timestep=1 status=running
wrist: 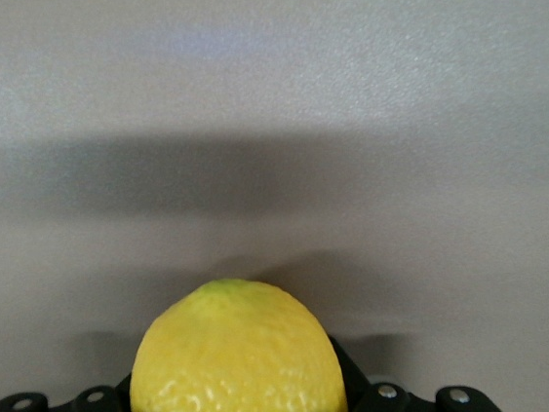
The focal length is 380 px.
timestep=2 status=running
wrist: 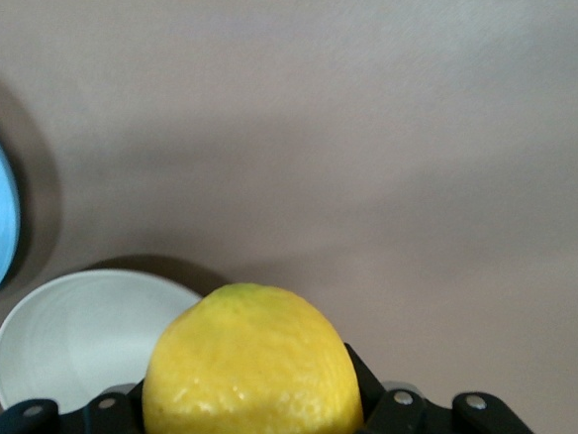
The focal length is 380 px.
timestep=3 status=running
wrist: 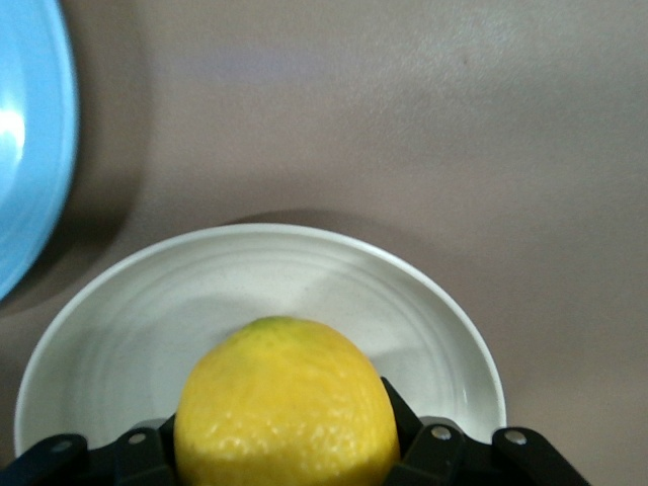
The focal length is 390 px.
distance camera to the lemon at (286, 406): 105 mm
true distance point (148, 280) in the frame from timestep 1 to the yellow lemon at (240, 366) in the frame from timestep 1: 66 mm
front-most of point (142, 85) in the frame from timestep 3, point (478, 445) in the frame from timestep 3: Point (478, 445) in the frame from timestep 3
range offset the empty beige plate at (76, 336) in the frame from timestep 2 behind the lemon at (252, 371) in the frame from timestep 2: 198 mm
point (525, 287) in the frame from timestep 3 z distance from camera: 180 mm
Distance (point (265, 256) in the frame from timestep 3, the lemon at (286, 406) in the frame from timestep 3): 67 mm
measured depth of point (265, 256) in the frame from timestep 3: 158 mm
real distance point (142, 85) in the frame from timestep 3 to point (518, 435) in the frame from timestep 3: 174 mm
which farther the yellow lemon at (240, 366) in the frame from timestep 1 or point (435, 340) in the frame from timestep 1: Point (435, 340) in the frame from timestep 1
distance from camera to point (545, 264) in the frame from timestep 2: 278 mm
